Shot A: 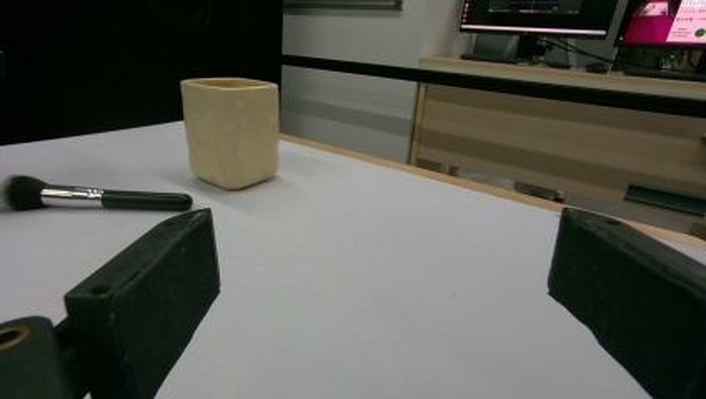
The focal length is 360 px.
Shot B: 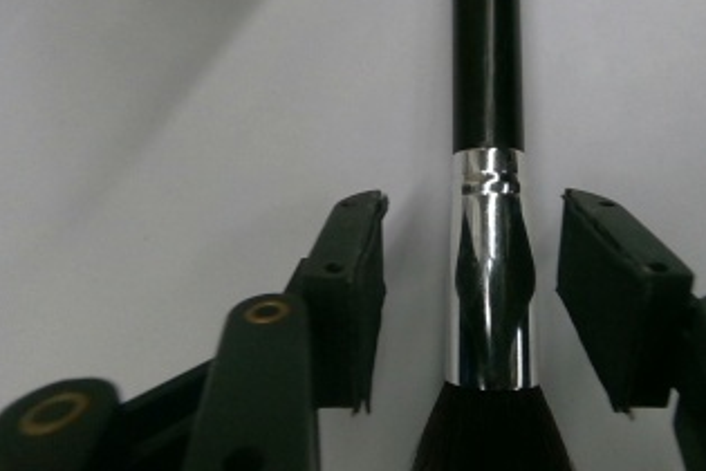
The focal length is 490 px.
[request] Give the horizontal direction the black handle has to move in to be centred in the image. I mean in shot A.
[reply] right
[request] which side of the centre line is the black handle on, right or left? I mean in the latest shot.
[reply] right
